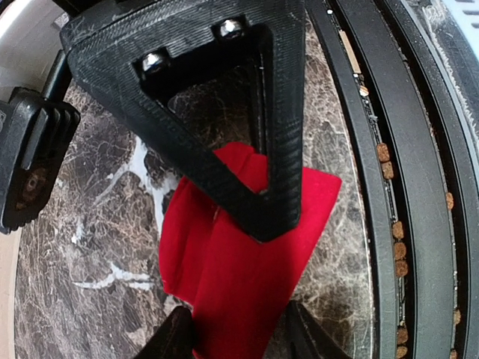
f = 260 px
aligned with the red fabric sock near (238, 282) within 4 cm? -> yes
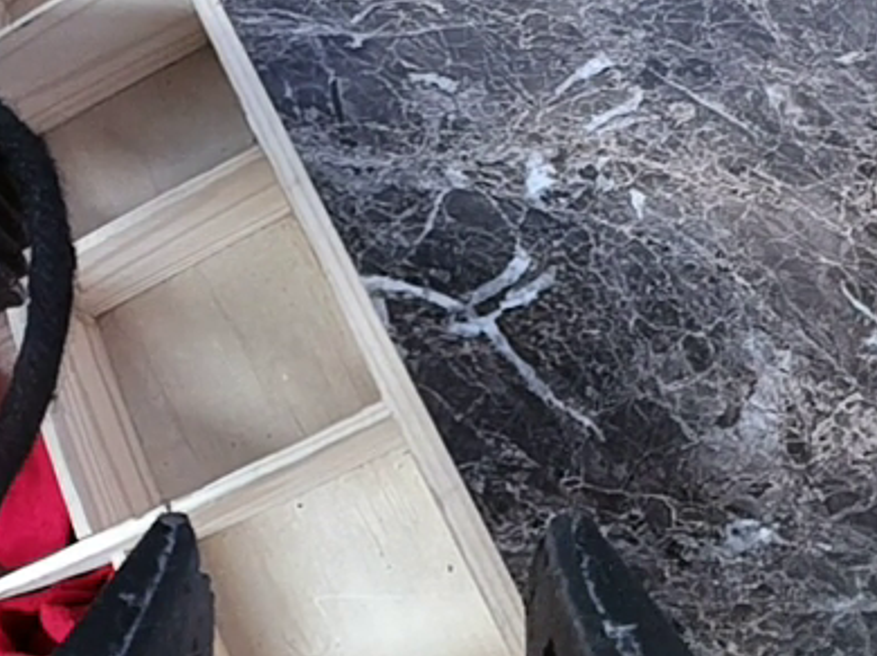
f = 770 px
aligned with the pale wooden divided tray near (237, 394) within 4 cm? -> no
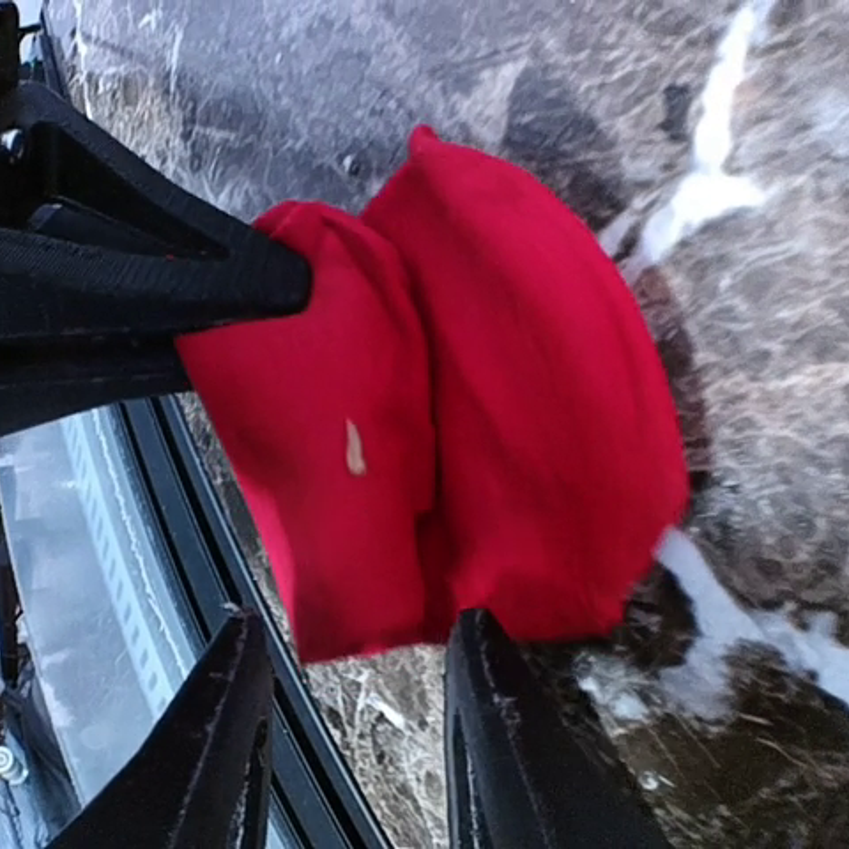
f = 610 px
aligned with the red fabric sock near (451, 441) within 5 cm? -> yes
